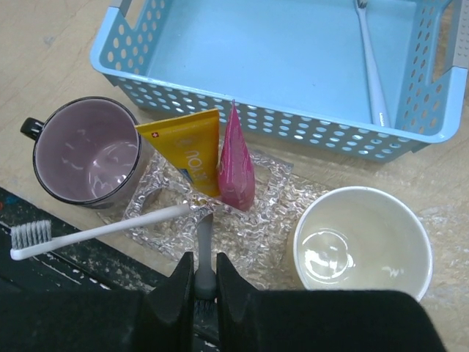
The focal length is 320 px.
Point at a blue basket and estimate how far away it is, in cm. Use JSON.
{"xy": [269, 53], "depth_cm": 34.7}
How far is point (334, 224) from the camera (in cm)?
27.7
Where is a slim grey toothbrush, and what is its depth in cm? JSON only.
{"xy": [377, 98], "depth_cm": 31.3}
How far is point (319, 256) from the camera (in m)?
0.290
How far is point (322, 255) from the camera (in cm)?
29.0
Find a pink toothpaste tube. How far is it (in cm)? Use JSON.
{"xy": [237, 175], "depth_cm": 16.7}
